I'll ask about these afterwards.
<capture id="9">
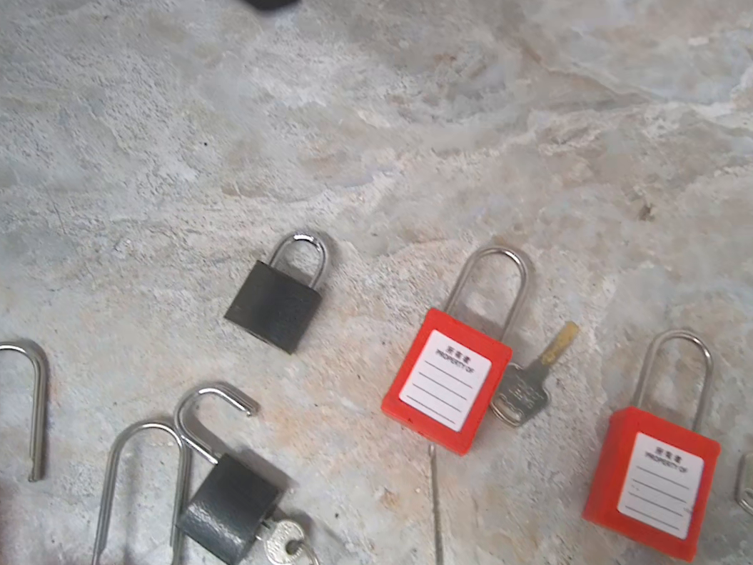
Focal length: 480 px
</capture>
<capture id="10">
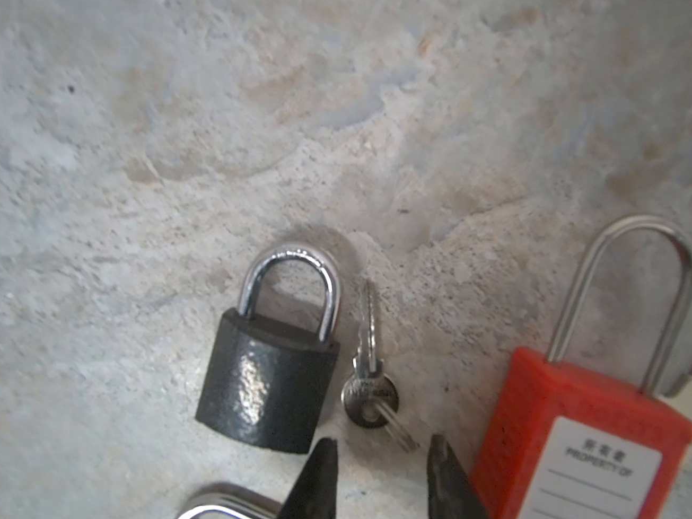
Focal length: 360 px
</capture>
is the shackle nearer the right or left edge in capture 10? Right.
